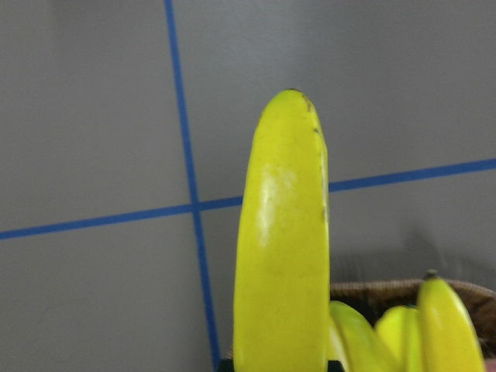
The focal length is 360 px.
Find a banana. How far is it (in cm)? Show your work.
Location: (281, 283)
Edge pixels: (239, 230), (328, 230)
Size in the image = 328 - 239 = 89 px
Real size ≈ 3.0 cm
Distance = focal length · real size / size in the image = 360 · 3.0 / 89 = 12.1 cm
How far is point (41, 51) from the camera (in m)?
0.476
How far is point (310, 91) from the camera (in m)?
0.398
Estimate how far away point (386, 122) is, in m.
0.379
